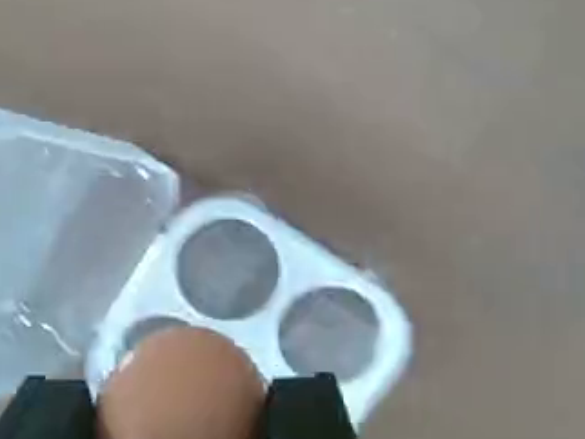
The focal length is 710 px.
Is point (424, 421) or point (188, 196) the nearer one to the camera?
point (188, 196)

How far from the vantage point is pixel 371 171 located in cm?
29.1

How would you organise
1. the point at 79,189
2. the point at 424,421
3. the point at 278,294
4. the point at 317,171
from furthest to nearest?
the point at 424,421 > the point at 317,171 > the point at 278,294 > the point at 79,189

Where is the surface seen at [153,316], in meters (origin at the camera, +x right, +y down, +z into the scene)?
(-0.054, 0.037, 0.270)

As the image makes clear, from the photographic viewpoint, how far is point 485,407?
1.034 ft

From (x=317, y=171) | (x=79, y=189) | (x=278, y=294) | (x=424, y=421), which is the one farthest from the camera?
(x=424, y=421)

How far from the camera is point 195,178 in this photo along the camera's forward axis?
0.290 m

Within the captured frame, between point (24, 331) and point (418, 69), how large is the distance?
18.4cm

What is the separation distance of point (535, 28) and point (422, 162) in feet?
0.220

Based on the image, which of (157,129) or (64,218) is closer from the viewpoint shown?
(64,218)

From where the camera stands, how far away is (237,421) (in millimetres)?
135

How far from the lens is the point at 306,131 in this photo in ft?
0.940

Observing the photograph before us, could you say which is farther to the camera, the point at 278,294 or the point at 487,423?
the point at 487,423

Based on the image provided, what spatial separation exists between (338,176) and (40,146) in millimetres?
128

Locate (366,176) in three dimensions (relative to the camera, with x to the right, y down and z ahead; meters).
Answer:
(0.029, -0.018, 0.291)

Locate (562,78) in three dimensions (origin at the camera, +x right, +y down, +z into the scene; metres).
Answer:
(0.105, -0.056, 0.284)

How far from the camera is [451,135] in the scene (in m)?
0.288

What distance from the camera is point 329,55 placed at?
28.0 cm

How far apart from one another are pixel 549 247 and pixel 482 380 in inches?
2.50

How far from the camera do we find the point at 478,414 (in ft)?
1.036

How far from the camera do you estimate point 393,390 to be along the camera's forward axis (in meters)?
0.313

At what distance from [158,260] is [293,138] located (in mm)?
74

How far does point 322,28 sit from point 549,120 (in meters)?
0.097
